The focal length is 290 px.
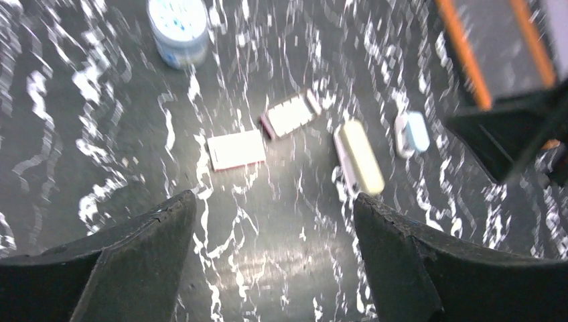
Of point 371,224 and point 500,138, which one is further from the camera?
point 500,138

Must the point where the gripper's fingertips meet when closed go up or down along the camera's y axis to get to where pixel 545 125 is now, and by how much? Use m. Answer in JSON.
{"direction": "up", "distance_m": 0.043}

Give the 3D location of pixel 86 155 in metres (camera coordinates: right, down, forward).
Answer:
(-0.229, -0.010, 0.341)

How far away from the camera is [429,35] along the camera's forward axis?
0.506 m

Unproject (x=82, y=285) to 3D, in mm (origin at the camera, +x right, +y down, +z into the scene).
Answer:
(-43, 27, 63)

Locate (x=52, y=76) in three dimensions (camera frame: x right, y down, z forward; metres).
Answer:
(-0.271, -0.104, 0.342)

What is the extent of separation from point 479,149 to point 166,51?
347mm

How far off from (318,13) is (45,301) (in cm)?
48.8

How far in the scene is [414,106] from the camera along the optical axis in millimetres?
477

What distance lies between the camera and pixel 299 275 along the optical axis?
388 millimetres

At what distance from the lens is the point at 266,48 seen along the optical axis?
42.0cm

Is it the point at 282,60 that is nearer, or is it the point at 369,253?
the point at 369,253

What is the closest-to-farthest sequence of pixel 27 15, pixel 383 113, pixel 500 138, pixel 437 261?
pixel 437 261, pixel 500 138, pixel 27 15, pixel 383 113

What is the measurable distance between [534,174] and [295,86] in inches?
18.91

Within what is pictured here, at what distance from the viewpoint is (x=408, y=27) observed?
1.628 feet

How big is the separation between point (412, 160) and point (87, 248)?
0.469 meters

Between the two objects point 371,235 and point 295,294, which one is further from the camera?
point 295,294

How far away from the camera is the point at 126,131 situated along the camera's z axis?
35.6 cm

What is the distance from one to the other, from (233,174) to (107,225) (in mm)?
160

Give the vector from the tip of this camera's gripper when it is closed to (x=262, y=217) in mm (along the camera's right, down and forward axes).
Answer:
(-19, 53, 237)

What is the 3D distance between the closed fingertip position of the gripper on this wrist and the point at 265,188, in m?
0.244

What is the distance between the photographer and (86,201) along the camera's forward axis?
334 millimetres

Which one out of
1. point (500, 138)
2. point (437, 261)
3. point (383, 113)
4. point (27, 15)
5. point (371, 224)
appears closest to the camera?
point (437, 261)

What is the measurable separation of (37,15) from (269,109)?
0.304 meters

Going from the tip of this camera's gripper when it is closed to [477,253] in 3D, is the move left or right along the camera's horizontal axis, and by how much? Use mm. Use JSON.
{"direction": "right", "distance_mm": 52}

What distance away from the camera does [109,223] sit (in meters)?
0.338

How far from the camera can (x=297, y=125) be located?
0.410 metres
